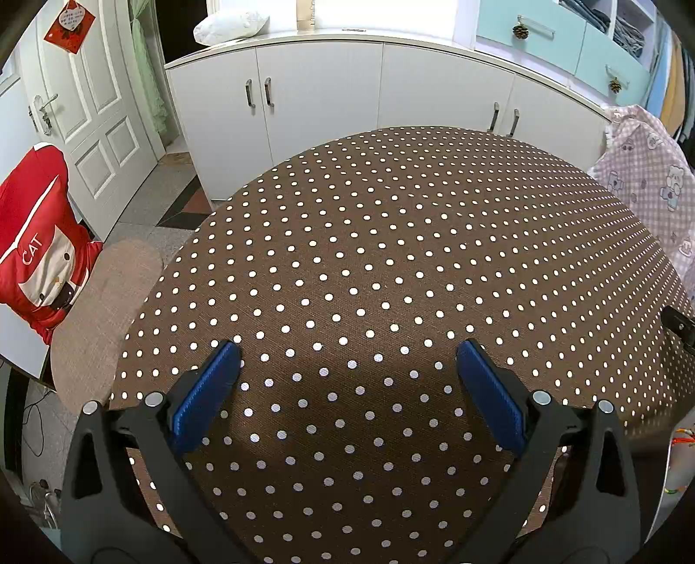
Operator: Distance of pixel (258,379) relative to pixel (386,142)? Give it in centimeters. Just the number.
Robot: 20.6
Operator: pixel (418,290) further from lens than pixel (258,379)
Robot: Yes.
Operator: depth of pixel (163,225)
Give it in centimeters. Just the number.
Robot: 115.0
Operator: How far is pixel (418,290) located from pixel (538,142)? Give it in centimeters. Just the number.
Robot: 85.2
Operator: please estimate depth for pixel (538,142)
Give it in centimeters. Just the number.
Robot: 62.2
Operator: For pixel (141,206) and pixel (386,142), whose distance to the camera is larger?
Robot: pixel (141,206)
